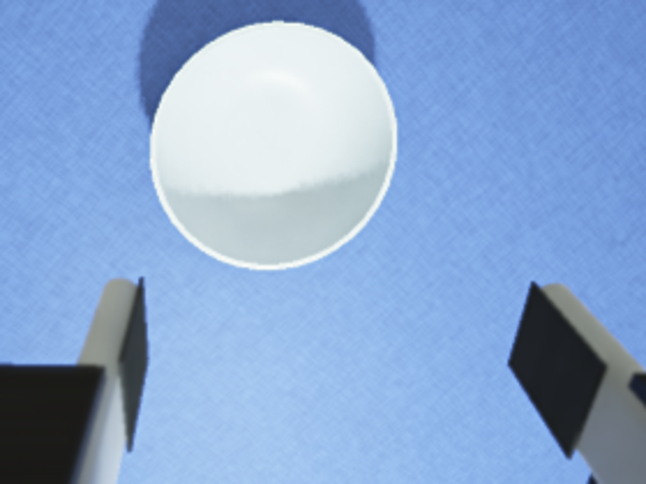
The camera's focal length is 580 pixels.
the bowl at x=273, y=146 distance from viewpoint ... 36 cm
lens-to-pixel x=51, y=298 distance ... 36 cm
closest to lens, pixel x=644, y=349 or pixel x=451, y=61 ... pixel x=451, y=61
